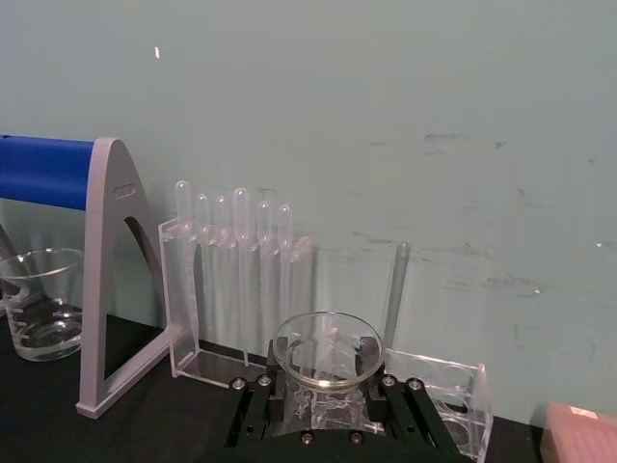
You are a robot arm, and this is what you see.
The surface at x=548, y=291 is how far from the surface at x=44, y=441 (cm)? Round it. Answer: approximately 49 cm
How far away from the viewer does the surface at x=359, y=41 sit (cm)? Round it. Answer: approximately 34 cm
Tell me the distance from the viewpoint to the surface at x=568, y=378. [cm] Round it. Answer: approximately 36 cm
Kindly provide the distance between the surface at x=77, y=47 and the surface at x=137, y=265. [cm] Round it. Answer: approximately 28 cm
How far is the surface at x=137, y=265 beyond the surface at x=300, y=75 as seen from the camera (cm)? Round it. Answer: approximately 16 cm
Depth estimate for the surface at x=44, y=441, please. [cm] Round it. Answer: approximately 36 cm
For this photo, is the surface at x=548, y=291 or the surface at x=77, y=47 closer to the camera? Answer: the surface at x=548, y=291
